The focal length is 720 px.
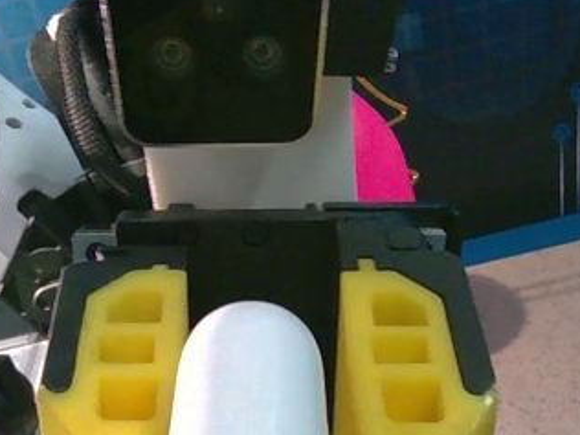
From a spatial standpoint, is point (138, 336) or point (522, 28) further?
point (522, 28)

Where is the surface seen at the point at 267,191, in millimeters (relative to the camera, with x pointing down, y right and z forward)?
(-6, -6, 174)

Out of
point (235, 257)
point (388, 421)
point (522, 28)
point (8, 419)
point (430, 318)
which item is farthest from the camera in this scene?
point (522, 28)

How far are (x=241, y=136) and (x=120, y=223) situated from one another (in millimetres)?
35

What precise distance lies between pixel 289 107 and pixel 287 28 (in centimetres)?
1.6

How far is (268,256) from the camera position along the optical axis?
161mm

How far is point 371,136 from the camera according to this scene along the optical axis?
48.2cm

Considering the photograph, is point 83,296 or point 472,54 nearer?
point 83,296

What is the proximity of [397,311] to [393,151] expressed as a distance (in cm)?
35.5

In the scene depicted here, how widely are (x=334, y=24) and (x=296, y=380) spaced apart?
0.09 metres

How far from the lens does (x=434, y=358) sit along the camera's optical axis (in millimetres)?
130

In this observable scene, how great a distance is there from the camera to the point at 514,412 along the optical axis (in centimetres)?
53.1

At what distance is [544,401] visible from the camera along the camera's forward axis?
0.54 meters

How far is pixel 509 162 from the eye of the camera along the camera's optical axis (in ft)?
2.60

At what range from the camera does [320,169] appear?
0.17 metres

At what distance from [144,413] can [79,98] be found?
134 mm

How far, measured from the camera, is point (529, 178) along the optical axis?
802 mm

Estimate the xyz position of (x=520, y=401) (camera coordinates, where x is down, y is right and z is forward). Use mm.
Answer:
(139, 174, 541)

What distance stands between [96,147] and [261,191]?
0.273 feet

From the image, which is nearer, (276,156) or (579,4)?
(276,156)

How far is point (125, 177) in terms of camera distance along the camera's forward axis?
24.0cm

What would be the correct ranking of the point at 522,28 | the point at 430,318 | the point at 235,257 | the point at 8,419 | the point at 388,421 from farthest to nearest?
the point at 522,28 > the point at 8,419 > the point at 235,257 > the point at 430,318 > the point at 388,421

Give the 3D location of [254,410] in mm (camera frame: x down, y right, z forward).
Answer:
(22, -4, 82)
